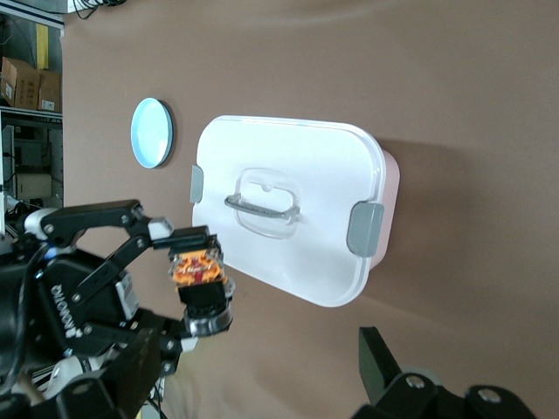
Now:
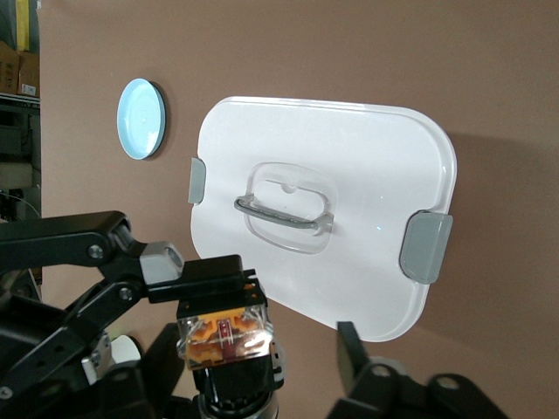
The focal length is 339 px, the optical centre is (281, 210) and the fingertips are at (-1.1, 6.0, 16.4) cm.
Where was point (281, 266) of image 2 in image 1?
[262, 250]
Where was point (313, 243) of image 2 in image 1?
[285, 231]
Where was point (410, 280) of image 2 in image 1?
[355, 255]
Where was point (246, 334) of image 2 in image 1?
[207, 267]
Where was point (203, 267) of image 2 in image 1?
[185, 230]
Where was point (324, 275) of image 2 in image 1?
[294, 255]
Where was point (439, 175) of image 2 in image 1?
[371, 175]
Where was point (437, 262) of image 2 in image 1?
[373, 240]
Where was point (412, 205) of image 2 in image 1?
[354, 198]
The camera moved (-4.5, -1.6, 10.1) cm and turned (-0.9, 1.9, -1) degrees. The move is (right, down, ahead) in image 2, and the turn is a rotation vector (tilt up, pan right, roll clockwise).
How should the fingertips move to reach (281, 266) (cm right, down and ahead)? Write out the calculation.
Same point in image 1: (262, 250)
Lens distortion: small
With the camera's turn undone = (262, 250) rotated by (0.9, -1.9, 1) degrees = (250, 244)
Disparity in x = 250 - 281 = -31 px
Pixels from centre = 250 - 281 = -31 px
Depth = (focal length * move right - pixels from centre * move ahead) / disparity = (339 * (-4.5) - (-31) * 10.1) / (-31) = (-1525.5 - (-313.1)) / (-31) = -1212.4 / (-31) = 39.1 cm
Right of the camera = (x - centre x) * depth / focal length = (281 - 281) * 39.1 / 339 = 0.0 cm
Down from the camera = (y - centre y) * depth / focal length = (266 - 210) * 39.1 / 339 = 6.5 cm
From the fingertips = (right, down, depth) - fingertips = (0.0, 6.5, 39.1) - (-1.1, 6.0, 16.4) = (1.1, 0.5, 22.7) cm
Between the fingers? no
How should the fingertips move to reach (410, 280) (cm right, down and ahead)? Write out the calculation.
Same point in image 1: (355, 255)
Lens distortion: small
With the camera's turn undone = (355, 255) rotated by (0.9, -1.9, 1) degrees = (342, 250)
Disparity in x = 342 - 410 = -68 px
Pixels from centre = 342 - 281 = 61 px
Depth = (focal length * move right - pixels from centre * move ahead) / disparity = (339 * (-4.5) - 61 * 10.1) / (-68) = (-1525.5 - 616.1) / (-68) = -2141.6 / (-68) = 31.5 cm
Right of the camera = (x - centre x) * depth / focal length = (410 - 281) * 31.5 / 339 = 12.0 cm
Down from the camera = (y - centre y) * depth / focal length = (280 - 210) * 31.5 / 339 = 6.5 cm
From the fingertips = (right, down, depth) - fingertips = (12.0, 6.5, 31.5) - (-1.1, 6.0, 16.4) = (13.1, 0.5, 15.1) cm
Between the fingers? no
